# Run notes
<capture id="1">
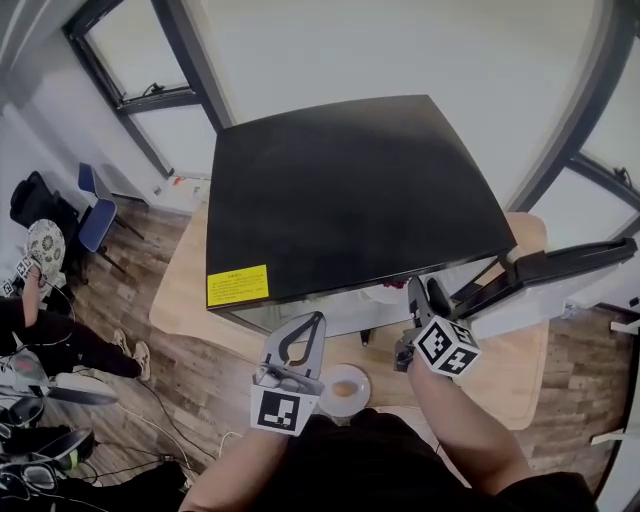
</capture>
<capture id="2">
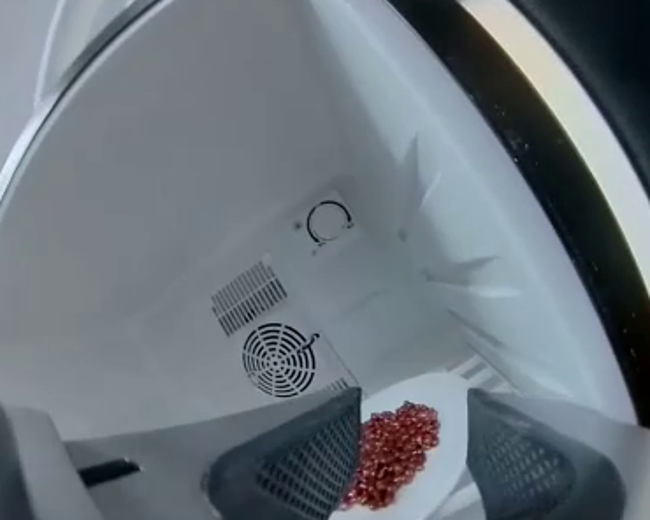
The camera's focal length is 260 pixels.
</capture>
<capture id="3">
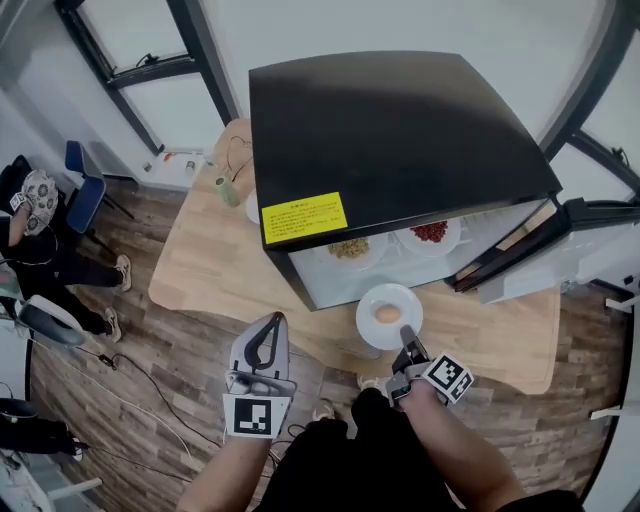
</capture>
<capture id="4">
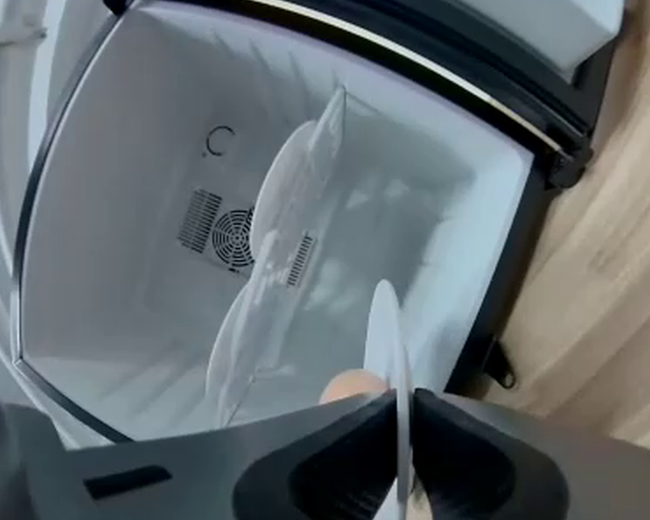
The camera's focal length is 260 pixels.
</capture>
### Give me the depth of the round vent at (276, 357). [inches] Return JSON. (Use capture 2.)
{"result_in": 10.8}

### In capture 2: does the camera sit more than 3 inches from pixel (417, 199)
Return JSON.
{"result": true}

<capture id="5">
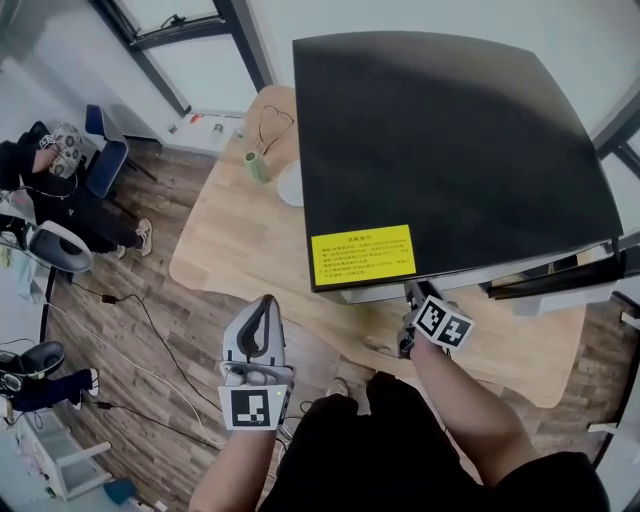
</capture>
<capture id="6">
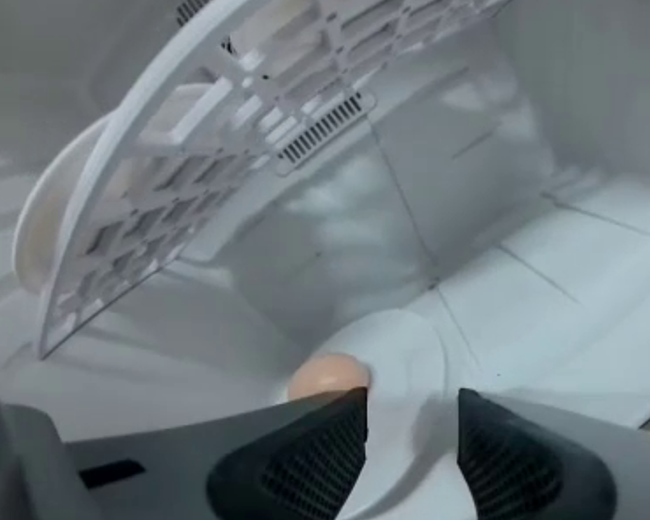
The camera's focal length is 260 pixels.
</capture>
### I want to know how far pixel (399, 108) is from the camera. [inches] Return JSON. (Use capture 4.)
{"result_in": 8.0}

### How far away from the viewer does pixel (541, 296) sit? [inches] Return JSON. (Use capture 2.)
{"result_in": 1.9}

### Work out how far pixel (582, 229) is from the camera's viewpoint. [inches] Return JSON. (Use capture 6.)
{"result_in": 4.8}

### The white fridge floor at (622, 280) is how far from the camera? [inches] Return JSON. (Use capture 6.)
{"result_in": 3.1}

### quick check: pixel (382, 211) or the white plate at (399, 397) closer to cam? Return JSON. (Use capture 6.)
{"result": "white plate at (399, 397)"}

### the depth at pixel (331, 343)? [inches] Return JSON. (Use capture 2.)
{"result_in": 10.6}

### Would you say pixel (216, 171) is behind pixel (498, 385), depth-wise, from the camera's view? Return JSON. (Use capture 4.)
{"result": true}

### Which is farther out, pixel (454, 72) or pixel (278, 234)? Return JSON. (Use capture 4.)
{"result": "pixel (278, 234)"}

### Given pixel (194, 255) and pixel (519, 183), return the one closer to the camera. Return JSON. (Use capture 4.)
{"result": "pixel (519, 183)"}

